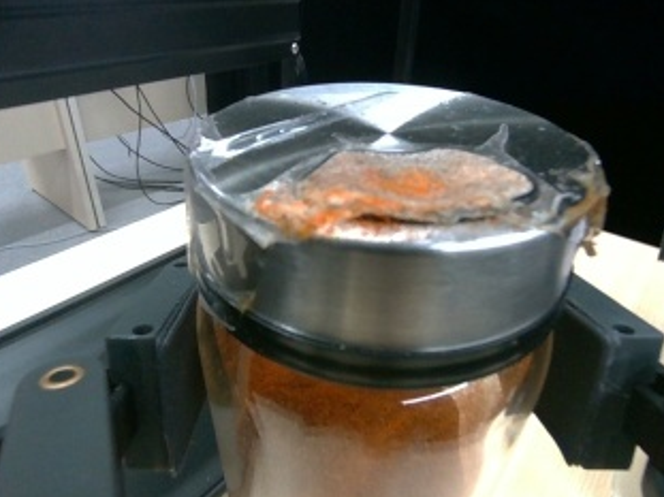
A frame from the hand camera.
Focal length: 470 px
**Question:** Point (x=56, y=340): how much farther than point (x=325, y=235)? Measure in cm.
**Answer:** 26.9 centimeters farther.

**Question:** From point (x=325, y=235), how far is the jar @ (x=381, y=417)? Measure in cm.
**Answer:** The distance is about 3.1 centimeters.

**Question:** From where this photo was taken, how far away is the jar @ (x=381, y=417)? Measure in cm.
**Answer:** Close to 7.2 centimeters.

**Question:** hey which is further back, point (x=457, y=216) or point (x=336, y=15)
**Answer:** Point (x=336, y=15) lies farther out.

